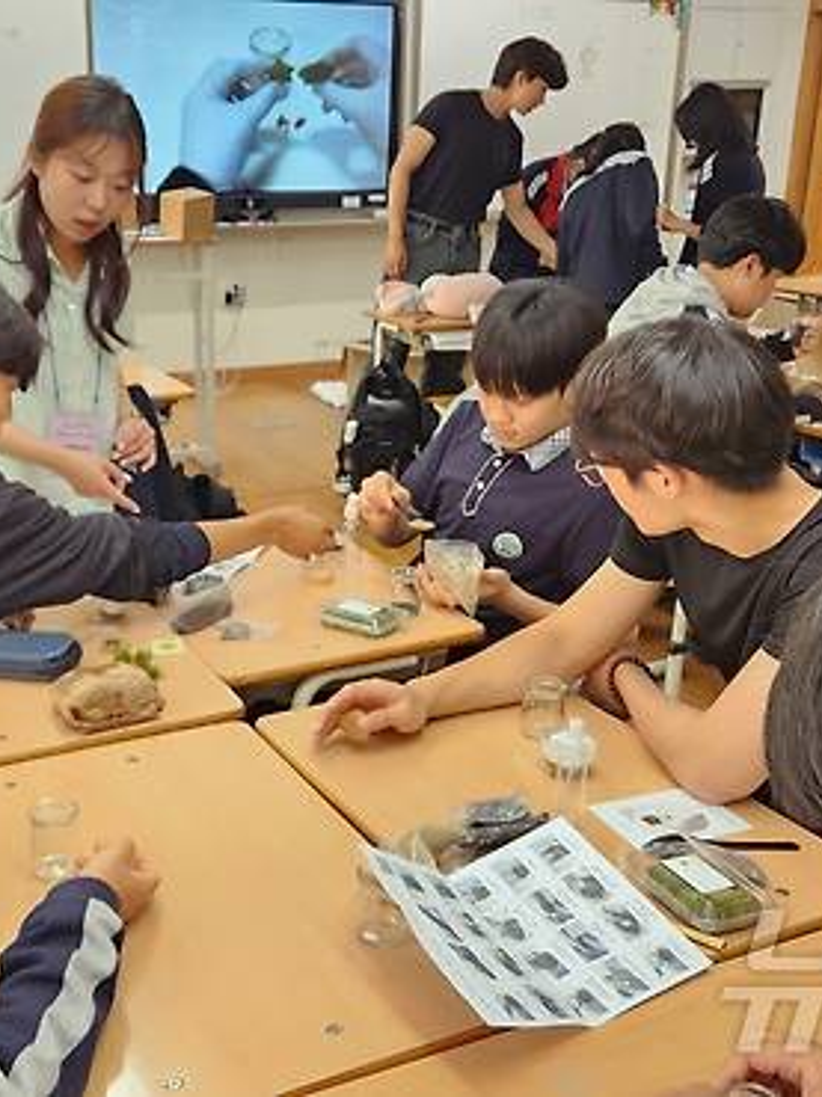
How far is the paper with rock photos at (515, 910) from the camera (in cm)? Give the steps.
Endpoints: (364, 850), (709, 965)
Physical span ≈ 37.3 cm
Span in pixels = √((709 − 364)² + (965 − 850)²) = 364 px
Focal length ≈ 1280 px
Depth = focal length × physical span / span in pixels = 1280 × 37.3 / 364 = 131.2 cm
